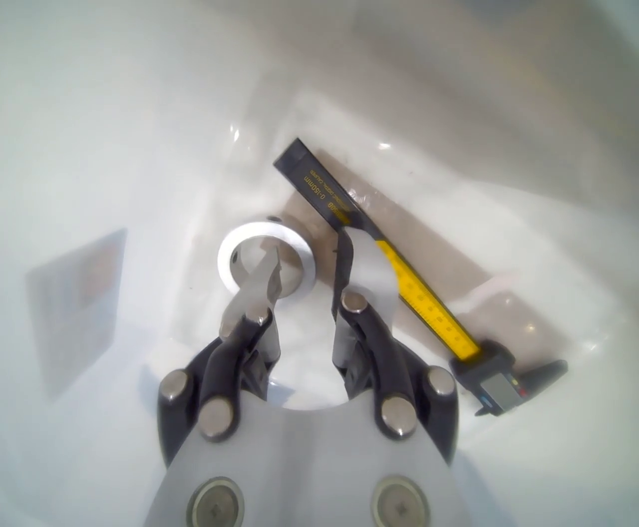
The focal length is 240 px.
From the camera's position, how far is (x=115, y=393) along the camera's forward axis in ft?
0.620

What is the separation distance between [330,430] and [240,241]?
87 millimetres

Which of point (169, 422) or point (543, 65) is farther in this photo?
point (543, 65)

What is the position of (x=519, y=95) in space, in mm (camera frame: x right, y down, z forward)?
(88, -69, 94)

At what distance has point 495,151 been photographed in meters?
0.104

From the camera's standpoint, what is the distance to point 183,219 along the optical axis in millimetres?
121

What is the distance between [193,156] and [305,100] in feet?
0.183

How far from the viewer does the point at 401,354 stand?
72 millimetres

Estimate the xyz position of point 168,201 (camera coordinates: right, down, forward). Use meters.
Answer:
(-0.071, -0.027, 0.118)

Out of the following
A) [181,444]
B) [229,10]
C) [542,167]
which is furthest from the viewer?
[542,167]

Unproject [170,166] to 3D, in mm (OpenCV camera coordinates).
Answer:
(-66, -42, 111)

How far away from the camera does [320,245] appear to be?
0.125 m

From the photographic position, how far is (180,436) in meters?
0.060

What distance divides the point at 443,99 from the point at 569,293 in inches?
5.53

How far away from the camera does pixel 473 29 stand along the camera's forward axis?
8.4 centimetres

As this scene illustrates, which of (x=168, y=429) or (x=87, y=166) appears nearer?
(x=168, y=429)

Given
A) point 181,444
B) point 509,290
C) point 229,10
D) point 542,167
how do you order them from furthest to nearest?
1. point 509,290
2. point 542,167
3. point 229,10
4. point 181,444

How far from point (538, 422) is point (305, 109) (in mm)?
305

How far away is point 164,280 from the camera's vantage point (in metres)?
0.138

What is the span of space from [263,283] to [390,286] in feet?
0.170

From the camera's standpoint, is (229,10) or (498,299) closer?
(229,10)

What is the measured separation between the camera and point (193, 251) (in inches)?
5.07

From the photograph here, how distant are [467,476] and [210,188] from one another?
0.297 m
